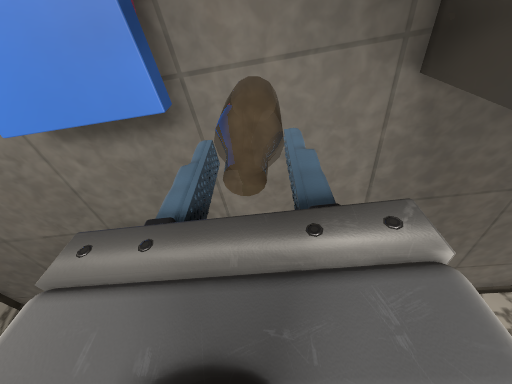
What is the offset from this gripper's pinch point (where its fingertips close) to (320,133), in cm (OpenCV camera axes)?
(18.3, -13.1, 45.0)

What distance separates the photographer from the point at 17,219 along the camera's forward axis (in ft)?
2.765

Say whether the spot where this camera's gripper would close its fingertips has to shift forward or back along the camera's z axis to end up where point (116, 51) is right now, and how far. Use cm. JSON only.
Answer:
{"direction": "forward", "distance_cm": 21.8}

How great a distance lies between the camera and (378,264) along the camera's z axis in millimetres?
52

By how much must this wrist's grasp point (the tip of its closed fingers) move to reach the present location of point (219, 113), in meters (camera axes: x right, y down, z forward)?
(-0.091, -0.175, 0.416)

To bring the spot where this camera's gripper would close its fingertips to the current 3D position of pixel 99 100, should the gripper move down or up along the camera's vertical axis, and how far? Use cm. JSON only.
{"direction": "up", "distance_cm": 14.7}

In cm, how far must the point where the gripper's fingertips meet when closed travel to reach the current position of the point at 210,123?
47.6

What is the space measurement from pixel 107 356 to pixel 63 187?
0.933 m

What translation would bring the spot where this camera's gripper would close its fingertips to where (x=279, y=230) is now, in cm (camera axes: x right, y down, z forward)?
(1.1, 4.2, -8.7)

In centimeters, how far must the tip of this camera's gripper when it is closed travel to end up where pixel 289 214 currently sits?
9.3

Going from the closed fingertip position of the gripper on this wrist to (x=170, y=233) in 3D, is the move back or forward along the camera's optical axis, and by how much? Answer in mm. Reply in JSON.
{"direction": "back", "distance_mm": 82}

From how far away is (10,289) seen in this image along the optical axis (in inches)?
48.49

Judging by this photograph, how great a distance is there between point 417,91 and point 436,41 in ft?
0.356

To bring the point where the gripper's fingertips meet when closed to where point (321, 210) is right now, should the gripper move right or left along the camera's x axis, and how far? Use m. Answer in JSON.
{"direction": "right", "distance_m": 0.024}

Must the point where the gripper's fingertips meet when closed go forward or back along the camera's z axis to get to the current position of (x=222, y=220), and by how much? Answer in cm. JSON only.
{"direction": "back", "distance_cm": 8.1}

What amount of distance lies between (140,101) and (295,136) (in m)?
0.410

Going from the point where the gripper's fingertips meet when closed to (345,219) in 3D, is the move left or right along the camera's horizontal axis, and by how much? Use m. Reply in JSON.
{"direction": "right", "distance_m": 0.029}

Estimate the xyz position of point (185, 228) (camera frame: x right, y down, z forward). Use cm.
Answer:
(-2.2, 1.2, 6.8)

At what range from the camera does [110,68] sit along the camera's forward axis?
38.5 cm

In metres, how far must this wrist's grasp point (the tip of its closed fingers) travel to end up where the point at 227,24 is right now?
0.436
